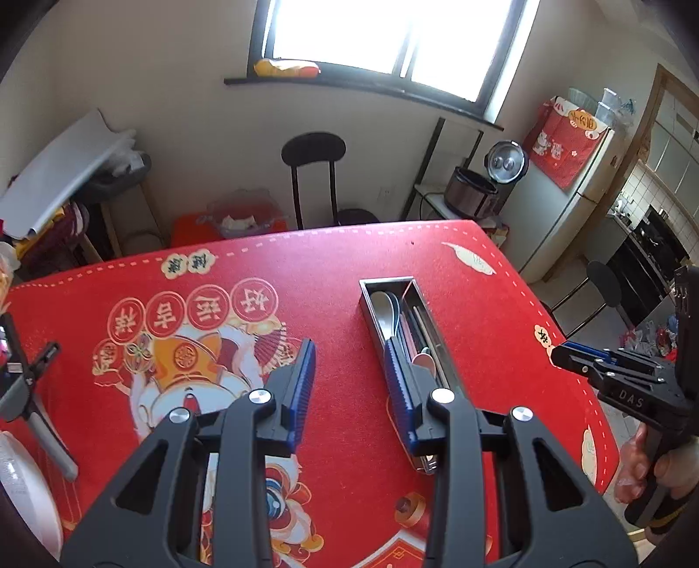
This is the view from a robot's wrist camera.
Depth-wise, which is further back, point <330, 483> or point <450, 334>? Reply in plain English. The more distant is point <450, 334>.
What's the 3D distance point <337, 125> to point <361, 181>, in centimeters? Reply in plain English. It's about 35.9 centimetres.
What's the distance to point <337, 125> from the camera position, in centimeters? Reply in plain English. That's 104.3 centimetres.
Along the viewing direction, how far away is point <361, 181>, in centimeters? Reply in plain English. Around 134.1 centimetres.
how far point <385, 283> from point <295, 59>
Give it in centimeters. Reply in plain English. 107.6 centimetres or so.
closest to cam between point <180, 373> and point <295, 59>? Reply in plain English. The nearer one is point <180, 373>.
